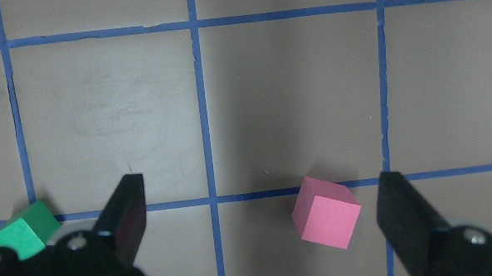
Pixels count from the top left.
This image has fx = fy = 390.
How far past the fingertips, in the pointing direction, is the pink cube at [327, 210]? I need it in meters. about 0.287 m
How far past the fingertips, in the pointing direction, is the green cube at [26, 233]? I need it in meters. about 0.271 m
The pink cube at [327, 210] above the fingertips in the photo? no
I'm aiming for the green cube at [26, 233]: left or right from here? left
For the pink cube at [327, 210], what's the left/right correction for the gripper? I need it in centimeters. 9.7 cm right
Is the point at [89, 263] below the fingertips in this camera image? yes
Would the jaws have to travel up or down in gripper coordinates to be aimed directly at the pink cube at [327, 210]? down
